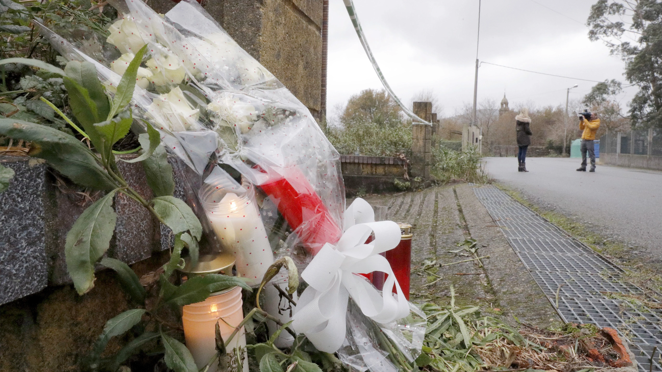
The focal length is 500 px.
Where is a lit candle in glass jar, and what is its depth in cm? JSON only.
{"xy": [239, 228], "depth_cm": 66.0}
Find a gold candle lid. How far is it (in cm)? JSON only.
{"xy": [210, 264], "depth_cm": 62.0}
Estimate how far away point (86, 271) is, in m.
0.495
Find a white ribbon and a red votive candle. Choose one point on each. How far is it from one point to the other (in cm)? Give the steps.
White ribbon: at (346, 280), depth ~ 69.1 cm
Red votive candle: at (300, 207), depth ~ 72.0 cm
Offset across the image ~ 11.8 cm
Depth offset = 72.0 - 69.1 = 2.9 cm
Distance = sqrt(offset across the image**2 + depth offset**2) = sqrt(11.8**2 + 2.9**2) = 12.2 cm
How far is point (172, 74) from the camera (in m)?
0.724
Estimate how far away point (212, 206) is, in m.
0.667
